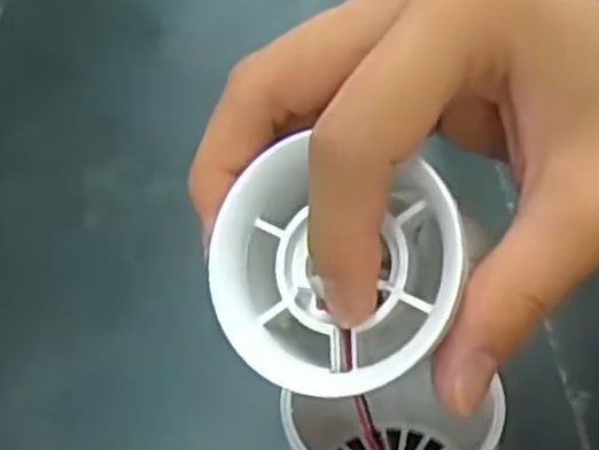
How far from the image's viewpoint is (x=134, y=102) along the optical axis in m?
0.435

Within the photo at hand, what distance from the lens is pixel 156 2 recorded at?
502mm

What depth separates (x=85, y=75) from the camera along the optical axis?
0.460 metres

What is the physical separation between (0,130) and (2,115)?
12mm

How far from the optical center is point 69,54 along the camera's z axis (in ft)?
1.558

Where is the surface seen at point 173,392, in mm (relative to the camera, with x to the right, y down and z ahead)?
(-43, 57, 306)

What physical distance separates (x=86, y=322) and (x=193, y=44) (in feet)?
0.628

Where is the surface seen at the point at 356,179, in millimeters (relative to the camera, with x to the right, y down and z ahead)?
(11, -9, 173)

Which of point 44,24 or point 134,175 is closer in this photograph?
point 134,175

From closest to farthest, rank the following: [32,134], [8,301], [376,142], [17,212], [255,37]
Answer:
[376,142], [8,301], [17,212], [32,134], [255,37]

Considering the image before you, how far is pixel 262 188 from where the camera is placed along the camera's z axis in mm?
198

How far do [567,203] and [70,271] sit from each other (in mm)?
224

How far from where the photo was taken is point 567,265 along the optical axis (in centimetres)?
18.4

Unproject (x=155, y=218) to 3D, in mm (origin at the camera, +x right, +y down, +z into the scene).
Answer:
(-60, -3, 373)

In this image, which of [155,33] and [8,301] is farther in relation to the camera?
[155,33]

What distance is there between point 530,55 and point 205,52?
0.302 m

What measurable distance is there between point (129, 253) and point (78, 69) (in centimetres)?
14.7

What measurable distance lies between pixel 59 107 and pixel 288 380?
11.44 inches

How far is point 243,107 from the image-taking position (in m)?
0.202

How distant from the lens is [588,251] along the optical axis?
0.184 metres

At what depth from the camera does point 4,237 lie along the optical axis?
37.0 centimetres

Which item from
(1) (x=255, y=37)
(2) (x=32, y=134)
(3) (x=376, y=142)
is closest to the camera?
(3) (x=376, y=142)

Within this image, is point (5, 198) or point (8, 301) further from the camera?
point (5, 198)
